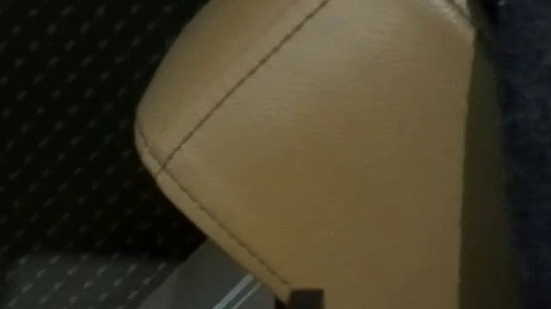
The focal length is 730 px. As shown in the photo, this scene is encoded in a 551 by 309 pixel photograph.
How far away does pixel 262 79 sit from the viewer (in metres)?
0.22

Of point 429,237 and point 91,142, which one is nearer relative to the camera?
point 429,237

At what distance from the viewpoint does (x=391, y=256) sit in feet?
0.75

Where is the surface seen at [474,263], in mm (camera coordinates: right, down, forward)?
(65, 35, 230)

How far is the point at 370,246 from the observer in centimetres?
22.8

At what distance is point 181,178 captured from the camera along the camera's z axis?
223 mm

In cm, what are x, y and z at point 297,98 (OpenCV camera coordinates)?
(0.7, -1.7, 22.1)

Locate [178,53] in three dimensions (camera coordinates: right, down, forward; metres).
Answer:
(-0.029, -0.031, 0.239)

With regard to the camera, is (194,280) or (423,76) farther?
(194,280)

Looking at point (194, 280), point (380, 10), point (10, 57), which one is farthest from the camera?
point (10, 57)

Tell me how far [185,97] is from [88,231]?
826 millimetres

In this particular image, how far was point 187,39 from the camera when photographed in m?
0.24

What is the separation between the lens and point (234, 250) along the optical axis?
0.23 meters

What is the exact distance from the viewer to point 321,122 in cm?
22.2

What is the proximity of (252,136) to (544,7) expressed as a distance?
0.09 m

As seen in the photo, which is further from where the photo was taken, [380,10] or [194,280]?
[194,280]

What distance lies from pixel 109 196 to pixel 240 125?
2.667 ft

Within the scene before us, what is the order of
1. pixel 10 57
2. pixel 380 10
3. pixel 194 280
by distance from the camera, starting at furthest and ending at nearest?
1. pixel 10 57
2. pixel 194 280
3. pixel 380 10

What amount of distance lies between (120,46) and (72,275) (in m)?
0.32

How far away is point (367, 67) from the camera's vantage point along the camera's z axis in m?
0.22

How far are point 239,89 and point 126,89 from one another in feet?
2.55

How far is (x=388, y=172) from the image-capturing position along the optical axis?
224mm

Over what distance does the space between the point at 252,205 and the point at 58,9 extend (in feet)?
2.60
